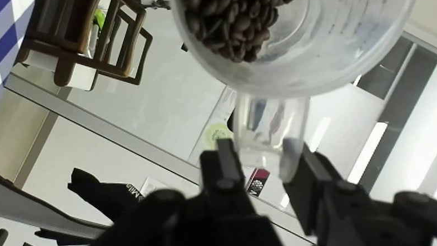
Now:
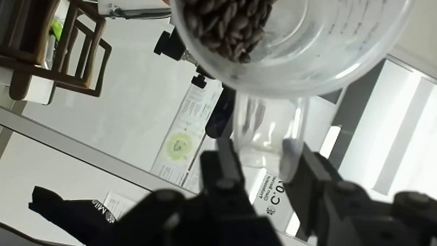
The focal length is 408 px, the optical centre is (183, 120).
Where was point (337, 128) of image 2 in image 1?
[384, 125]
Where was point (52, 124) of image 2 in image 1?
[94, 110]
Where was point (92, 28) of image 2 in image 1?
[133, 18]
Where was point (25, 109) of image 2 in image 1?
[70, 94]
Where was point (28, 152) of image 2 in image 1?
[71, 135]
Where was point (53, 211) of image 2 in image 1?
[90, 192]
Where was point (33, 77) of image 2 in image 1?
[76, 65]
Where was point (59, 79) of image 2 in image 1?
[100, 68]
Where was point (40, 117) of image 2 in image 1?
[84, 102]
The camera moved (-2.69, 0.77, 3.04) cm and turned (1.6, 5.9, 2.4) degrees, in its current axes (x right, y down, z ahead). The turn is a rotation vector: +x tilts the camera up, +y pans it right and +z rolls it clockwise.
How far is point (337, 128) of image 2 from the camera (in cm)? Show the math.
Match in image 1: (384, 125)
Lens distortion: small
With the camera's turn undone = (384, 125) rotated by (-1.6, -5.9, -2.4) degrees = (334, 129)
Disparity in x = 334 - 337 = -3 px, too small to triangulate
Depth by eye ≈ 273.3 cm
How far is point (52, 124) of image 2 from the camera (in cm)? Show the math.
Match in image 1: (94, 110)
Lens distortion: small
With the camera's turn undone = (94, 110) rotated by (-1.6, -5.9, -2.4) degrees = (49, 126)
Disparity in x = 49 - 52 = -3 px, too small to triangulate
Depth by eye ≈ 259.5 cm
